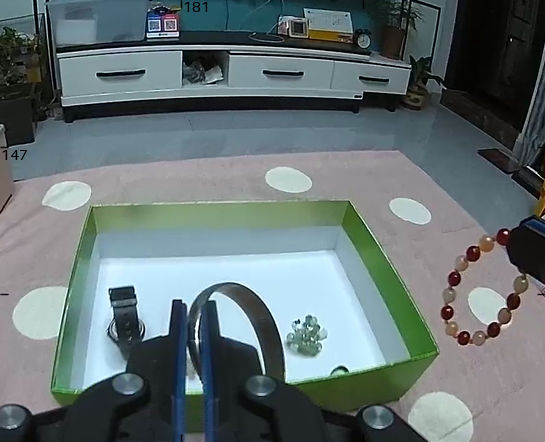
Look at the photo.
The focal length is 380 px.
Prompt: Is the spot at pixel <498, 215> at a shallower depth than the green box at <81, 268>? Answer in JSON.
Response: {"result": false}

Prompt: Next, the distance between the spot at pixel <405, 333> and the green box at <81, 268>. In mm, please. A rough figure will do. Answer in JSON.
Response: {"result_mm": 284}

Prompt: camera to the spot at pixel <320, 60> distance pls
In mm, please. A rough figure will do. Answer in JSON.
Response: {"result_mm": 1942}

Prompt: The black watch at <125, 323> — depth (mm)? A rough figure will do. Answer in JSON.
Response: {"result_mm": 260}

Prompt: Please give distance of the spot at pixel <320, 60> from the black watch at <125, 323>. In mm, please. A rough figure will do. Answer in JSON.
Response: {"result_mm": 1969}

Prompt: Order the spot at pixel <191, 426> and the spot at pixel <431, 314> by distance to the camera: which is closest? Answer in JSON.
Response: {"result": "spot at pixel <191, 426>"}

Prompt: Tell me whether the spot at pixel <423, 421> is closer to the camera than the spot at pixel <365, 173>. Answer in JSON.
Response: {"result": true}

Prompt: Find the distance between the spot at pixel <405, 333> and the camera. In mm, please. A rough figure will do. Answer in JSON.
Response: {"result_mm": 305}

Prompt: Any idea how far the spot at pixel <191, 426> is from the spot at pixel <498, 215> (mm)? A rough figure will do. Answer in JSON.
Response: {"result_mm": 1721}

